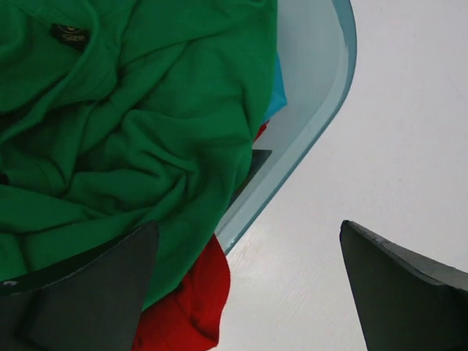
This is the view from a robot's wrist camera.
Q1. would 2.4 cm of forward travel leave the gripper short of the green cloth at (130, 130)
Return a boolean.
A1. True

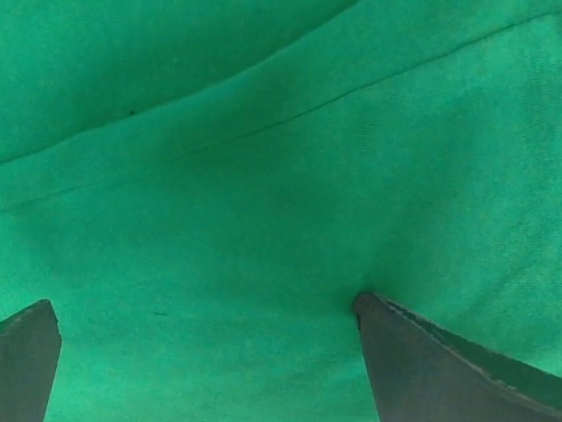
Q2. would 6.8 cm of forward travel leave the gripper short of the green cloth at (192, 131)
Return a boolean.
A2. False

